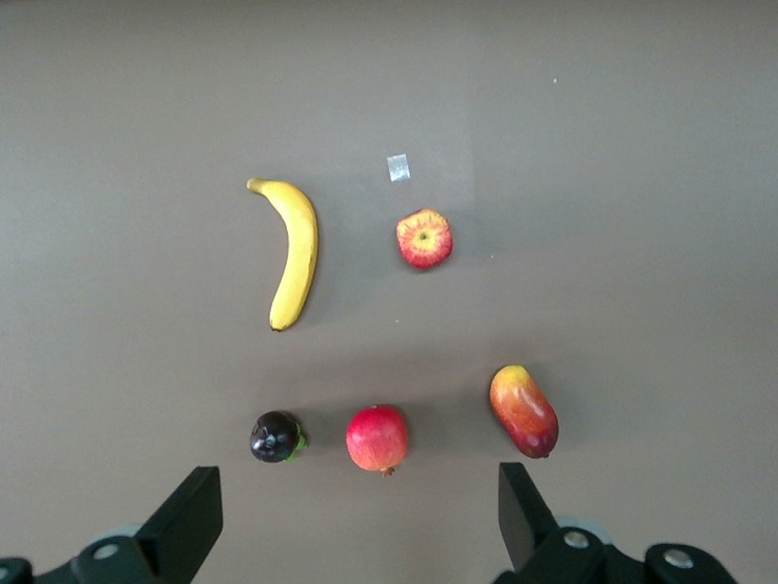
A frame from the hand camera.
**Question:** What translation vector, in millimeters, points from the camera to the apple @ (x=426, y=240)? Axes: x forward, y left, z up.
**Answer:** (535, -38, 64)

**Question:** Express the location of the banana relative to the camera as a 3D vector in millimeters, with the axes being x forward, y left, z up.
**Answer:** (566, 126, 117)

